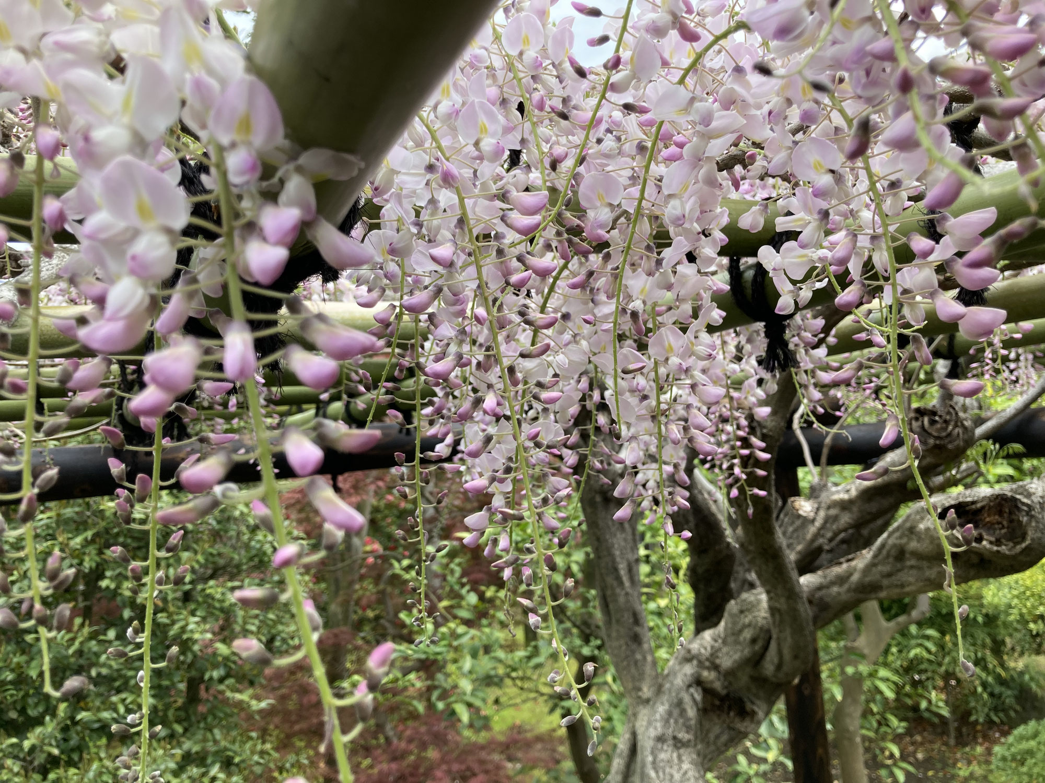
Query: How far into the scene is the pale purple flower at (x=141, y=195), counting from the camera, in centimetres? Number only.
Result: 23.0
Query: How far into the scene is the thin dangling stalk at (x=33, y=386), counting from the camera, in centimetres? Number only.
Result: 30.7
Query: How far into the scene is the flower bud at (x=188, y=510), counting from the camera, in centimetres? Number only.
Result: 24.9
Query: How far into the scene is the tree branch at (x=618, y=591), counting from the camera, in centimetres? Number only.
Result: 159.6
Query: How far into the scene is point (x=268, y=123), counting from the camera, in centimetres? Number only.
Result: 23.1
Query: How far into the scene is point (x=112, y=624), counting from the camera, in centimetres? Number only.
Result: 192.2
